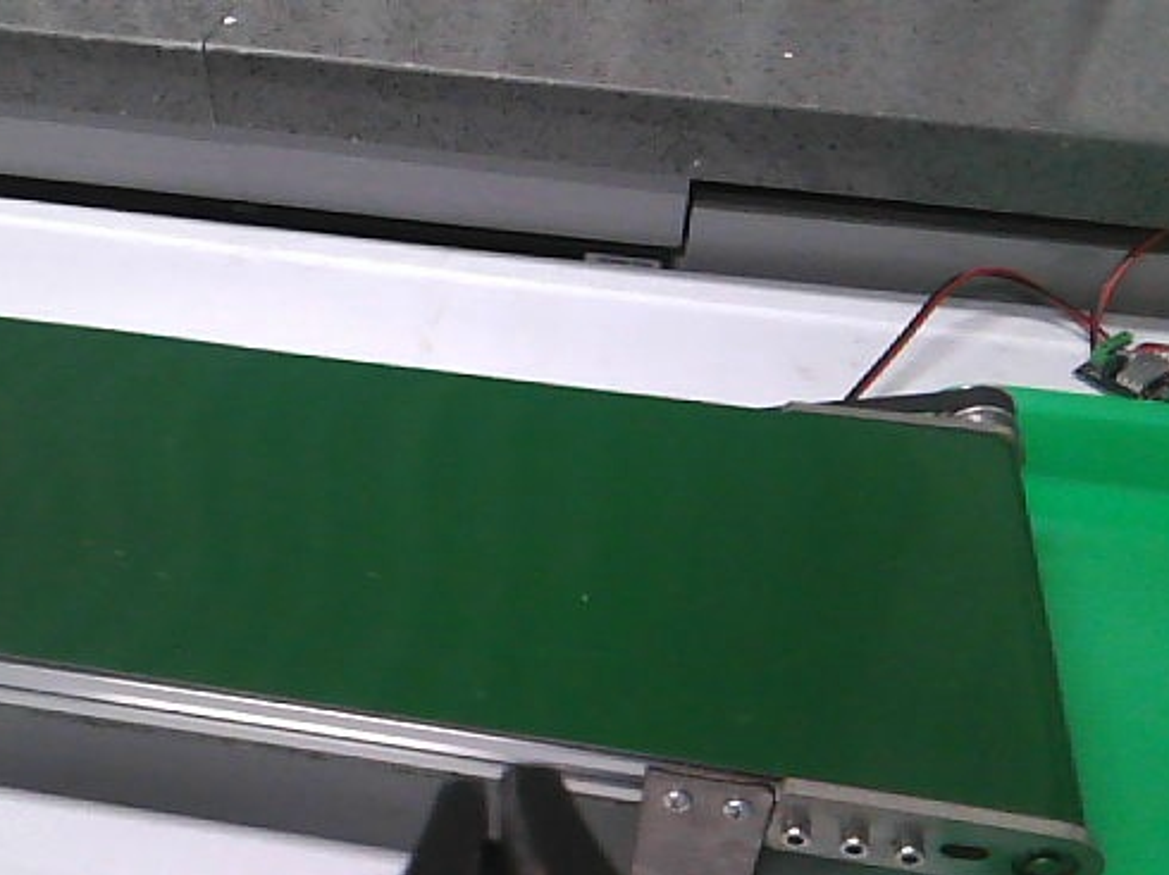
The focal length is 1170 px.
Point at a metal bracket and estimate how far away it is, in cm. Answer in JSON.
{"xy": [700, 835], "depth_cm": 32.1}
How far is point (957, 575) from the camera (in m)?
0.352
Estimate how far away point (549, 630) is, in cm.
33.7
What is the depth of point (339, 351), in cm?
53.5
